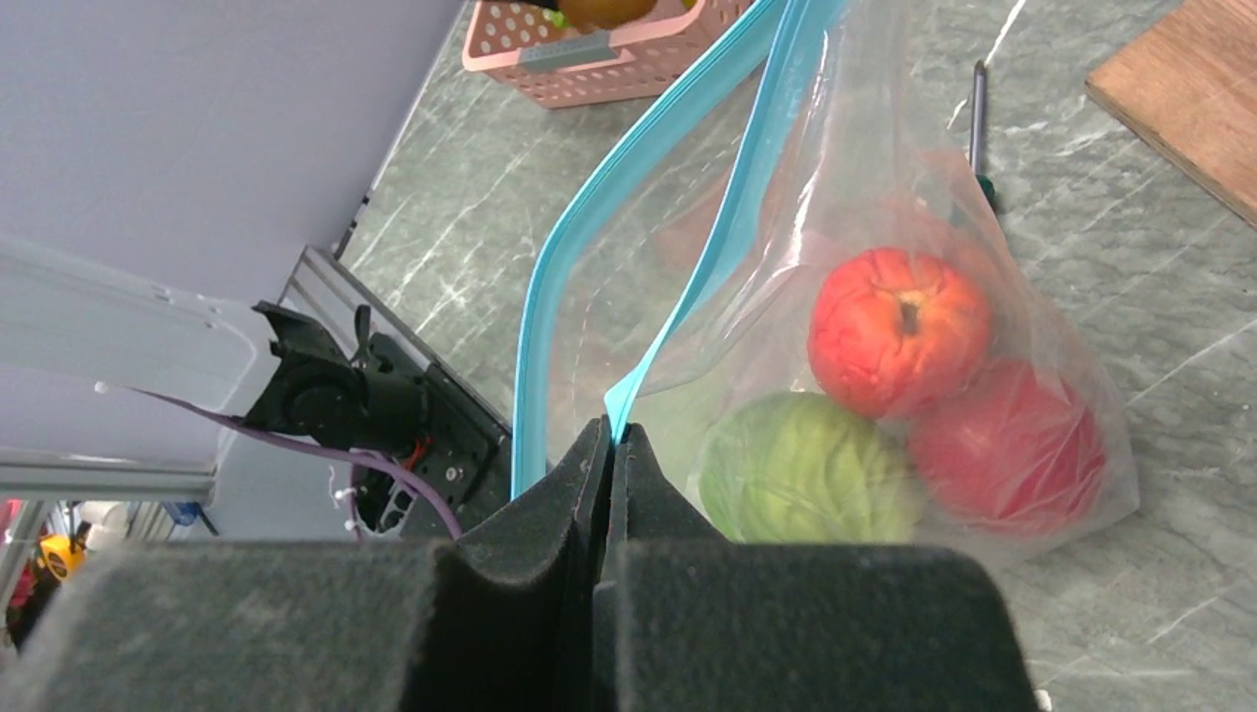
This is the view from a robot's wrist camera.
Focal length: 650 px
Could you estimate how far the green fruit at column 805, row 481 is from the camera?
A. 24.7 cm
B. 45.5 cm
A
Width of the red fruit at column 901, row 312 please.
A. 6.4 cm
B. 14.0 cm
A
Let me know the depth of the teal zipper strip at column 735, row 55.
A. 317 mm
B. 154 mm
B
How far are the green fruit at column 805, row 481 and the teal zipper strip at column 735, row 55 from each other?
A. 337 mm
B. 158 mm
B
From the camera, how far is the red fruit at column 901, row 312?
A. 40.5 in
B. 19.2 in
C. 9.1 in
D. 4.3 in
C
